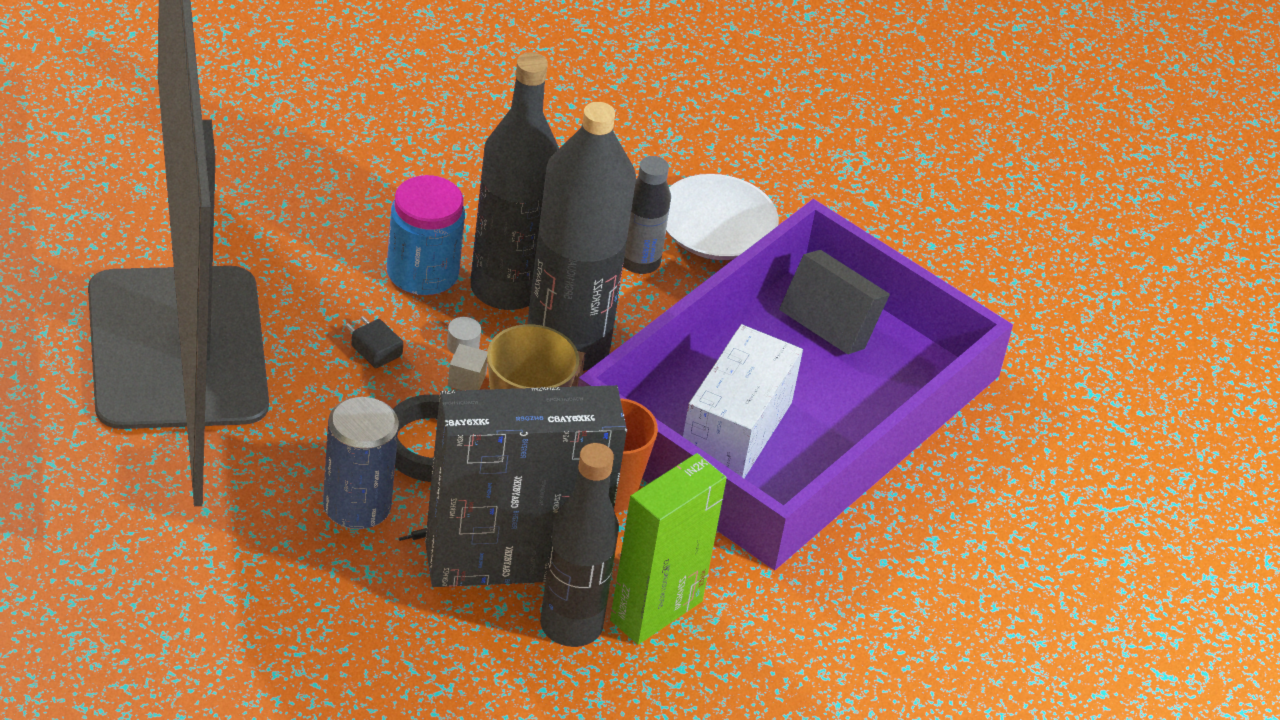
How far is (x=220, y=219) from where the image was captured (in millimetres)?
3418

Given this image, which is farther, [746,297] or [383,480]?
[746,297]

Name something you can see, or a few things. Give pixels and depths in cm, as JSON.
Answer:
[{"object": "monitor", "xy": [148, 295], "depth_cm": 331.2}, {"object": "bottle", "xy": [513, 193], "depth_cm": 325.7}]

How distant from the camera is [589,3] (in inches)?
147.24

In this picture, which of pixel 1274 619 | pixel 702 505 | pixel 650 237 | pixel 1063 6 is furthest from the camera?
pixel 1063 6

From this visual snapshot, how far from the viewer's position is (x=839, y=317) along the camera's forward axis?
335.4 centimetres

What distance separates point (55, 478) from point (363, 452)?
0.32m

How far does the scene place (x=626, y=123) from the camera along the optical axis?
11.807 ft

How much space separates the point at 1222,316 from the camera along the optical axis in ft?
11.44

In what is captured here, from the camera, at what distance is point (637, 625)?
305.6 cm

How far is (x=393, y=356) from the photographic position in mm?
3294

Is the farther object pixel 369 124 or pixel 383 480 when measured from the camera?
pixel 369 124

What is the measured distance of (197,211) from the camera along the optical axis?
2782 millimetres

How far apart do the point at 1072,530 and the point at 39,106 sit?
119.2 cm

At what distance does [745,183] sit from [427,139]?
349 millimetres

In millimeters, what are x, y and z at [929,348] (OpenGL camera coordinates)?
(301, 12, -3396)

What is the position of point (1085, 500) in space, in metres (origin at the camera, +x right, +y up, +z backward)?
(0.446, -0.141, -3.271)

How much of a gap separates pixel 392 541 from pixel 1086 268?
2.820ft
